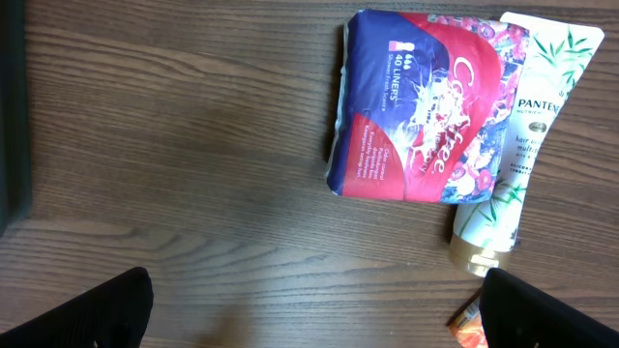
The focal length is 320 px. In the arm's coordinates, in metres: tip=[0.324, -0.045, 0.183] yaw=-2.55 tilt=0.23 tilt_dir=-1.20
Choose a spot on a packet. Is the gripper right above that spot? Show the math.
Packet: pixel (432, 68)
Going straight down, the gripper lands at: (298, 162)
Offset right in the image ≈ 0.088 m
Offset up in the image ≈ 0.077 m
Image right, in the arm's axes = (cos(yaw), sin(yaw)) = (cos(-2.55), sin(-2.55)) = (-0.830, -0.558)
Image up, in the arm's axes = (-sin(yaw), cos(yaw)) = (0.558, -0.830)
Move = offset right · image right + offset up · image up = 0.088 · (-0.830, -0.558) + 0.077 · (0.558, -0.830) = (-0.030, -0.113) m
Target = tip + move = (0.324, -0.045) + (-0.030, -0.113) = (0.294, -0.158) m
Length of the move = √((-0.030)² + (-0.113)²) = 0.117 m
Lined up (within 0.02 m)? 0.117 ≥ 0.02, so no
